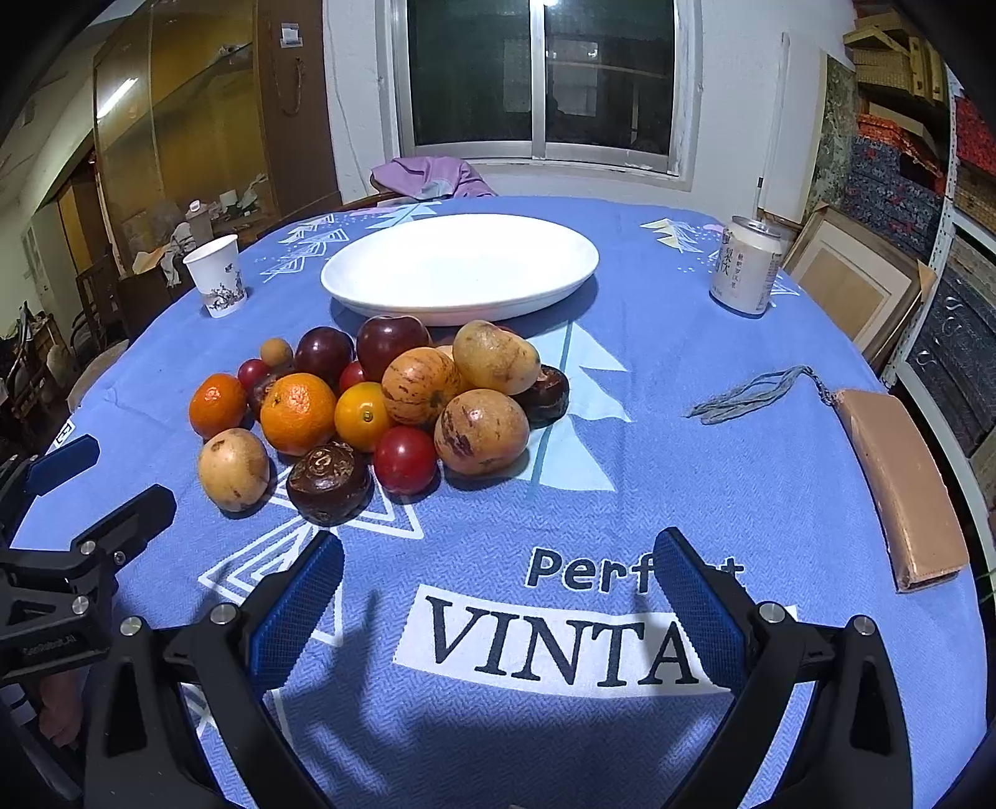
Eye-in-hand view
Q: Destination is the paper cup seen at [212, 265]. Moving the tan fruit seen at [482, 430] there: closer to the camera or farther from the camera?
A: Farther.
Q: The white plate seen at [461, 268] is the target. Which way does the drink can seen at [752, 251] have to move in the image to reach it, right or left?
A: Left.
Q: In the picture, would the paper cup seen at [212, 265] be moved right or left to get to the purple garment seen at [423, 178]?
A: Right.
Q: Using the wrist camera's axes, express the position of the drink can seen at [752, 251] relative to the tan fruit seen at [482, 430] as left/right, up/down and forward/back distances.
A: 0.238 meters right, 0.162 meters up and 0.108 meters forward.
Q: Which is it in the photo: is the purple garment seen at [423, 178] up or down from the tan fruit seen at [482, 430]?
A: Up.
